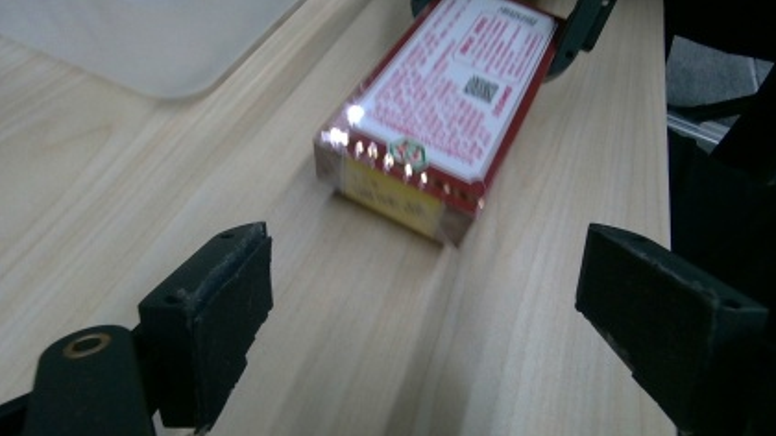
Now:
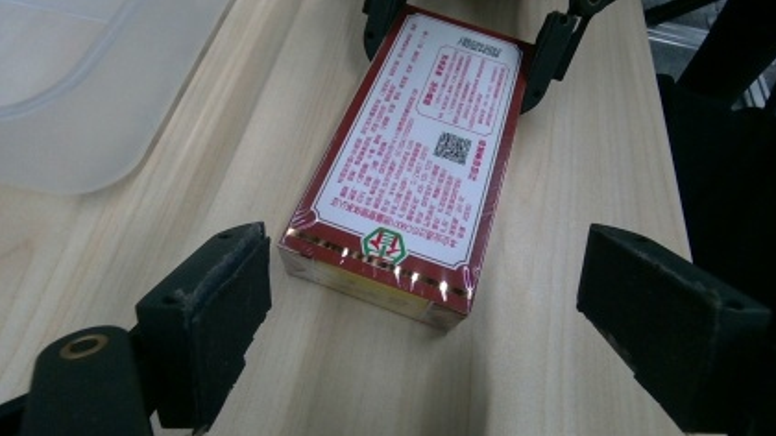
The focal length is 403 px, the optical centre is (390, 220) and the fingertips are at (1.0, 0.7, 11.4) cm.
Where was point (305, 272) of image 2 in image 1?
[334, 175]
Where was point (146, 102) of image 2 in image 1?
[228, 41]
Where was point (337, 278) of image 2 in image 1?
[362, 179]
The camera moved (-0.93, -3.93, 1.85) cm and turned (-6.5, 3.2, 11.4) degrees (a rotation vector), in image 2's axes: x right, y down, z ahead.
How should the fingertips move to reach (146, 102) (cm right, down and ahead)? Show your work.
Match in image 1: (228, 41)
Lens distortion: small
With the camera's turn undone = (228, 41) rotated by (6.5, -3.2, -11.4) degrees = (151, 19)
Parallax in y = 19 - 102 = -83 px
Pixels from centre = 19 - 220 = -201 px
Depth = (focal length × move down - pixels from centre × move ahead) / parallax = (403 × (-3.93) - (-201) × 1.85) / (-83) = (-1583.79 - (-371.85)) / (-83) = -1211.94 / (-83) = 14.6 cm
Right of the camera = (x - centre x) × depth / focal length = (146 - 390) × 14.6 / 403 = -8.8 cm
Down from the camera = (y - centre y) × depth / focal length = (102 - 220) × 14.6 / 403 = -4.3 cm
Offset = (right, down, depth) - fingertips = (-8.8, -4.3, 14.6) - (1.0, 0.7, 11.4) = (-9.8, -5.0, 3.2) cm
Between the fingers? no
